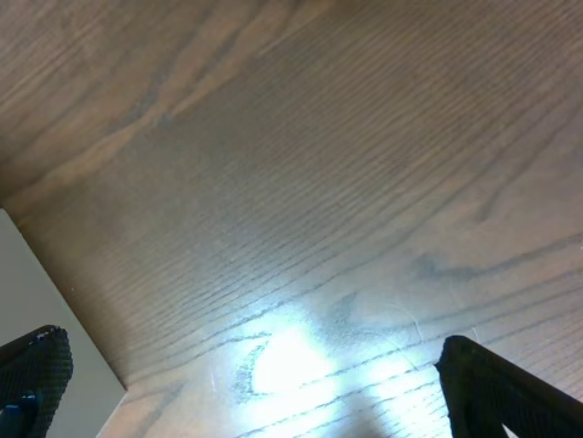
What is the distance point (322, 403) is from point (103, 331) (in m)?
0.187

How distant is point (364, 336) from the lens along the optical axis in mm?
307

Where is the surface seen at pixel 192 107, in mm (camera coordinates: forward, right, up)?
(278, -72, 80)

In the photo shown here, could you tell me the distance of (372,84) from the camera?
0.897 feet

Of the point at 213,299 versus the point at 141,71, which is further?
the point at 213,299

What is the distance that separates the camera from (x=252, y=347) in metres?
0.311

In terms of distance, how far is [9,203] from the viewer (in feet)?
0.962

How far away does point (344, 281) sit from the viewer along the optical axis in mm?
299

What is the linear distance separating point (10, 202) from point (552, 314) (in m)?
0.418

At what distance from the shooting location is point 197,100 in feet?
0.908

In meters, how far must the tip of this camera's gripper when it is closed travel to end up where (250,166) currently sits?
0.205

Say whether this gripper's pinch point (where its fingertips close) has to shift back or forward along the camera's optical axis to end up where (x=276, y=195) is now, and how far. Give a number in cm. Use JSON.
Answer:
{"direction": "forward", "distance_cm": 19.4}

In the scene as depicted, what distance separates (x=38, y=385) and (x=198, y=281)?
0.735 feet

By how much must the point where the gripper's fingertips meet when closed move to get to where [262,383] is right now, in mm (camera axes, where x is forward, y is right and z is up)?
(222, -14, -98)

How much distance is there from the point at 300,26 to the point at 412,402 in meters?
0.290

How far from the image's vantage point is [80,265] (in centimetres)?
30.1

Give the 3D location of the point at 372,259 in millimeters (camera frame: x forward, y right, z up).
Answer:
(296, 58, -30)

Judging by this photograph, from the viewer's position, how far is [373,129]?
279mm

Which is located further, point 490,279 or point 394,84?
point 490,279

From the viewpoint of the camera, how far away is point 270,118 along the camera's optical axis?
27.9cm

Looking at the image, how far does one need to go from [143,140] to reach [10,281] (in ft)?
0.463

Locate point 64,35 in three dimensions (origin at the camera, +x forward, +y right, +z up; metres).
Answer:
(0.270, -0.165, 0.134)

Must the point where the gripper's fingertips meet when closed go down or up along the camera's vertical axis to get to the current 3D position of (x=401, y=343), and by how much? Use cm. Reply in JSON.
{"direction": "down", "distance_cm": 6.0}

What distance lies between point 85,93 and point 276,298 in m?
0.210
